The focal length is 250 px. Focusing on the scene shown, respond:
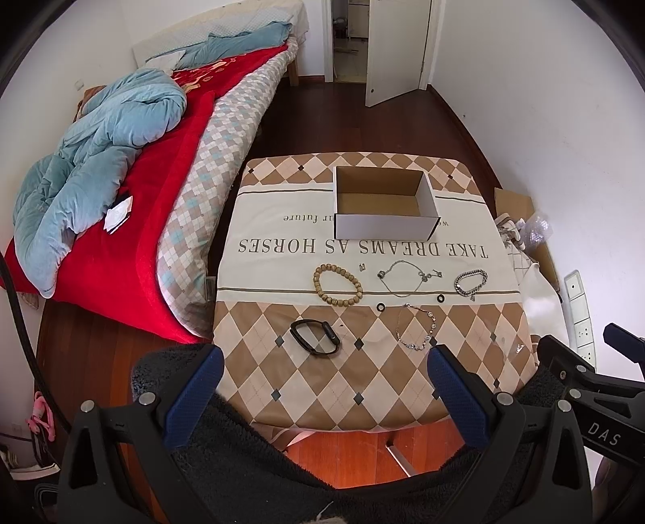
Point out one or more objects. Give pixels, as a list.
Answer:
- delicate sparkly bracelet [417,327]
- wooden bead bracelet [338,284]
- thin silver chain [403,278]
- black band [315,337]
- rumpled blue quilt [101,141]
- chunky silver bracelet [470,280]

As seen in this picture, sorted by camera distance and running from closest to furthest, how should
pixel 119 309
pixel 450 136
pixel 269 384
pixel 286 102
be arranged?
1. pixel 269 384
2. pixel 119 309
3. pixel 450 136
4. pixel 286 102

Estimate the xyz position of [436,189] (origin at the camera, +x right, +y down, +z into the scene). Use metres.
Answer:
(0.255, -0.191, 0.498)

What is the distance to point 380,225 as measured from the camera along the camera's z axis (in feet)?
1.32

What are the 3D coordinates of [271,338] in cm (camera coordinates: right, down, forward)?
(-8.0, 10.1, 36.8)

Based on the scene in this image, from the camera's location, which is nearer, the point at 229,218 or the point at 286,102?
the point at 229,218

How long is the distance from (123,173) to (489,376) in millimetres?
990

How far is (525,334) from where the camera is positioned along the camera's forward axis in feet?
1.12

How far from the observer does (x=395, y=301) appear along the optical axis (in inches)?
15.28

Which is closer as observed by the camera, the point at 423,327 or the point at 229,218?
the point at 423,327

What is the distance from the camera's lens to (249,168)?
0.55 meters

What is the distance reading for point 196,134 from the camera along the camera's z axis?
565 mm

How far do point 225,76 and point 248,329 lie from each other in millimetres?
1214

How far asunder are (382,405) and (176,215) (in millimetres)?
531

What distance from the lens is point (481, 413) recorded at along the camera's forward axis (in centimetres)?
6.1

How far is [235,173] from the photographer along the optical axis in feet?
1.98

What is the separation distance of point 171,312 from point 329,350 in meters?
0.35

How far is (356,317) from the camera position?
1.245 feet
